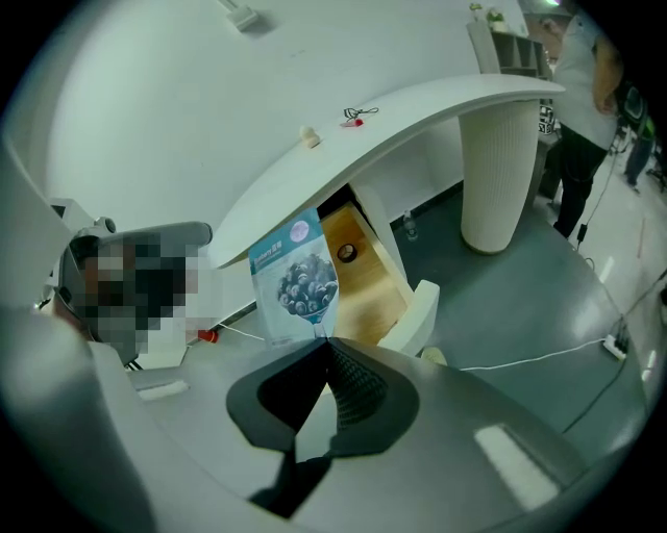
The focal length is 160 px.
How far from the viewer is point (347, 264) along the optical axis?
38.8cm

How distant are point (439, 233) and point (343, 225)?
2.532 ft

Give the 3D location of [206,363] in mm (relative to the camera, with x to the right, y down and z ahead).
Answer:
(-1356, 1074, 1250)

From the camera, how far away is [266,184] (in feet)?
1.22

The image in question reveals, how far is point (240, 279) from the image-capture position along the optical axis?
1018 mm

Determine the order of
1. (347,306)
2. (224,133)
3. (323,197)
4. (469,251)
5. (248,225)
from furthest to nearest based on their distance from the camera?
(469,251)
(224,133)
(347,306)
(248,225)
(323,197)

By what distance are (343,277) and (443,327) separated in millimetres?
620

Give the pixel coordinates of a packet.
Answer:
(296, 272)

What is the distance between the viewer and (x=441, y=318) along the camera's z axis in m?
0.65

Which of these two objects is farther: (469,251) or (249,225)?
(469,251)

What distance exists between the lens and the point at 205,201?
0.60 metres

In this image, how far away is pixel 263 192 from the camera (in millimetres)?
339

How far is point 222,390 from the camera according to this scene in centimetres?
97.9

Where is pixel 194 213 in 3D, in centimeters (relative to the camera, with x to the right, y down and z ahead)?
(-69.0, -25.0, 61.4)

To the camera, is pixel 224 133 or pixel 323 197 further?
pixel 224 133

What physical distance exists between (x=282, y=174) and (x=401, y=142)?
0.879 feet

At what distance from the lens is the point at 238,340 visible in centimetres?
117.5

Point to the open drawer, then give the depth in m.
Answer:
(376,292), 0.313 m

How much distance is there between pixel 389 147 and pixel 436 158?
859 mm
